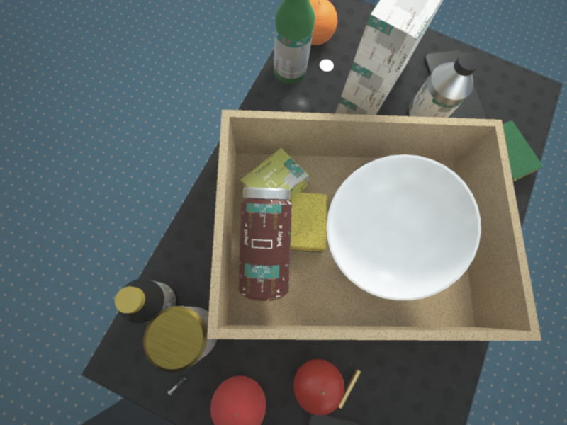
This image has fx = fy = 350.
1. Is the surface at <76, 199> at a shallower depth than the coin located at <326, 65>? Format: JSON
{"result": false}
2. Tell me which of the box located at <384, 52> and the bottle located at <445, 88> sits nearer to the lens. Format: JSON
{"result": "box"}
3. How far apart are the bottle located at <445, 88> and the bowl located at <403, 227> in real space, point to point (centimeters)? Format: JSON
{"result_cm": 21.9}
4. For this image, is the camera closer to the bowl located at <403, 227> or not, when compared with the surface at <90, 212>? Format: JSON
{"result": true}
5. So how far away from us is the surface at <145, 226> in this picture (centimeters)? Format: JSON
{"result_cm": 141.9}
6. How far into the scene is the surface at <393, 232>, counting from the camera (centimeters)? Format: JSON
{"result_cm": 51.2}
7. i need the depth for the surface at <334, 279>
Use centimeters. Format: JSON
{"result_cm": 54.5}
